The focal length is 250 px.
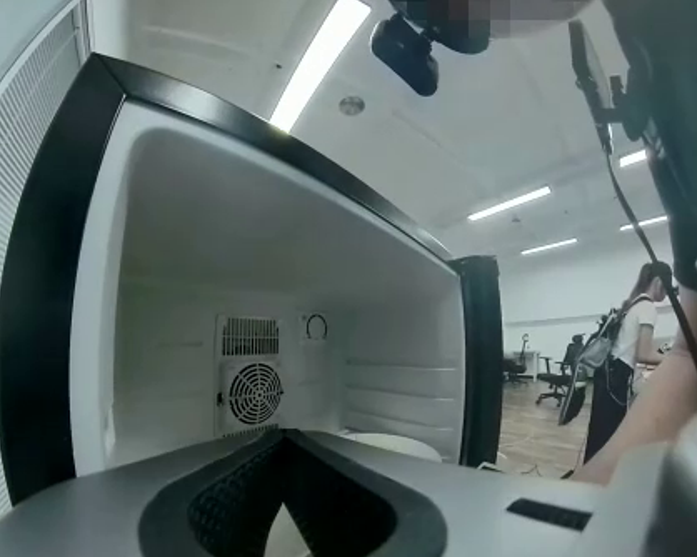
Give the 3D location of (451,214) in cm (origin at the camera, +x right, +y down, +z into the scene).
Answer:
(185.9, -115.5, 461.6)

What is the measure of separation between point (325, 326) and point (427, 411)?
0.673ft

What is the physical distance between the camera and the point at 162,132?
73 millimetres

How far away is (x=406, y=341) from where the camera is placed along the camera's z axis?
1.222ft

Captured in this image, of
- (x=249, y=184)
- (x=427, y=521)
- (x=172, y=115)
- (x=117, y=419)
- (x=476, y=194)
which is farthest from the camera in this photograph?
(x=476, y=194)

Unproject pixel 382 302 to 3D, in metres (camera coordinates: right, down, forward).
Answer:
(0.054, 0.037, 0.404)

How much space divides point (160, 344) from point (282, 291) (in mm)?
172

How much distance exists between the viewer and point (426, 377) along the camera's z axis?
0.344 m

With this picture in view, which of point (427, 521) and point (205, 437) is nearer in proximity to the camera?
point (427, 521)

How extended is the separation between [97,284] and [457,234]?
5631mm

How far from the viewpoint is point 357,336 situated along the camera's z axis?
1.378ft

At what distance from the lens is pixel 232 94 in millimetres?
2068

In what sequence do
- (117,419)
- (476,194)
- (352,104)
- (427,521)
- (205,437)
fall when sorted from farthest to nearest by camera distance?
1. (476,194)
2. (352,104)
3. (205,437)
4. (117,419)
5. (427,521)

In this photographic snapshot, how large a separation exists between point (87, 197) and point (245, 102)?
2936mm

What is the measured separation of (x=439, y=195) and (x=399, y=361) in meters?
4.283

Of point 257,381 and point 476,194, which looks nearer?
point 257,381

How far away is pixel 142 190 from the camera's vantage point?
3.55 inches

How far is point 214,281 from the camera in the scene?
253 mm

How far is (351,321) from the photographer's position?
43.2 centimetres

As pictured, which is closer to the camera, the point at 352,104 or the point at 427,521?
the point at 427,521

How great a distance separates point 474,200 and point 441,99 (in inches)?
84.68

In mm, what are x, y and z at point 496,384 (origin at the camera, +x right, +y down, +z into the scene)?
(204, 134, 316)

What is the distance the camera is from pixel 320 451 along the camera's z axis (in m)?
0.081
